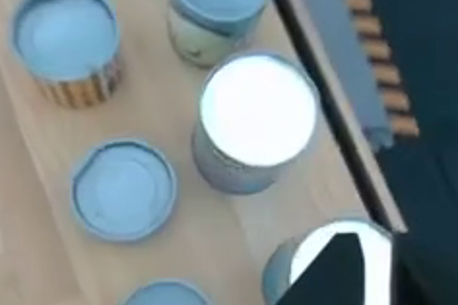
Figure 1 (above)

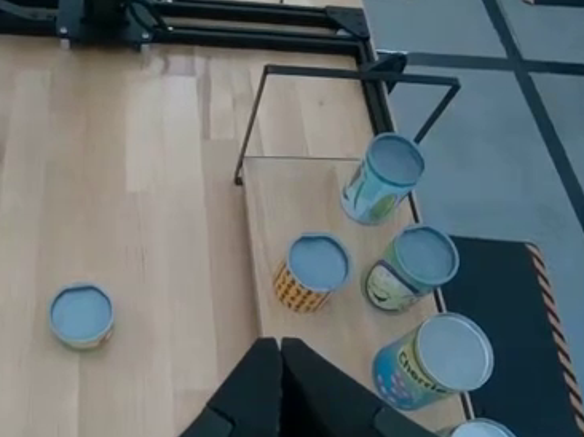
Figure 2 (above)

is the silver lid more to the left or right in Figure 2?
Right
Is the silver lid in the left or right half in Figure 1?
Left
